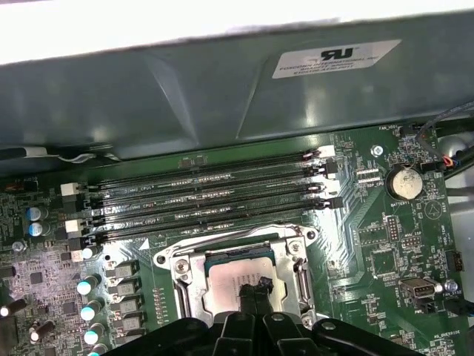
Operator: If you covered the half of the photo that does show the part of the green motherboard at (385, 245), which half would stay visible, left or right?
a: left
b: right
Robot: a
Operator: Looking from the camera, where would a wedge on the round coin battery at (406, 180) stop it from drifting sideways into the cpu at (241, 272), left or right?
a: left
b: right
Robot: a
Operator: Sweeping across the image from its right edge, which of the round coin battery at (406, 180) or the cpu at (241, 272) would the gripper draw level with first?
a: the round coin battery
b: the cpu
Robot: a
